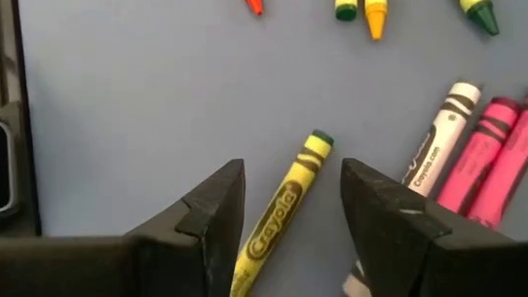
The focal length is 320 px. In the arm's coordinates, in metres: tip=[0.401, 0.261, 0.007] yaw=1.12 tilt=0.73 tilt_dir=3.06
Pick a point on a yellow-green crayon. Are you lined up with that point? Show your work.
Yellow-green crayon: pixel (280, 209)
Where the gripper would land, going straight down: (296, 174)
Error right in the image ≈ -0.005 m
Error up in the image ≈ -0.012 m
Image right, in the arm's axes = (cos(yaw), sin(yaw)) = (cos(1.12), sin(1.12)) = (0.436, 0.900)
Image up, in the arm's axes = (-sin(yaw), cos(yaw)) = (-0.900, 0.436)
Move = error right · image right + error up · image up = -0.005 · (0.436, 0.900) + (-0.012) · (-0.900, 0.436) = (0.009, -0.010) m
Goal = tip + move = (0.401, 0.261) + (0.009, -0.010) = (0.410, 0.251) m
Length of the move = √(0.009² + (-0.010)²) = 0.013 m
Lined up (within 0.02 m)? 0.013 < 0.02, so yes
